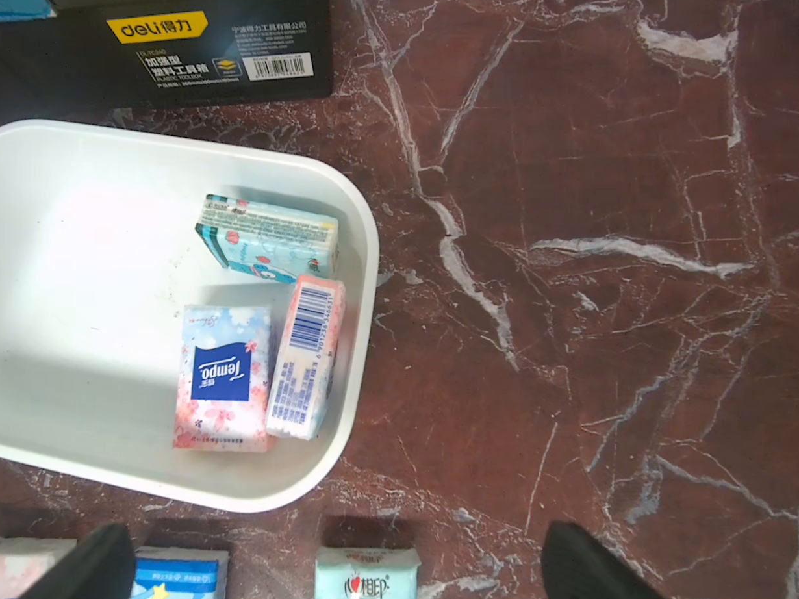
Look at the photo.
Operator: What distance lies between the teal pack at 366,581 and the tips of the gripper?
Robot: roughly 15 cm
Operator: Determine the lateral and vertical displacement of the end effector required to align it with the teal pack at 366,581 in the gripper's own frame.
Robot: 1 cm right and 13 cm down
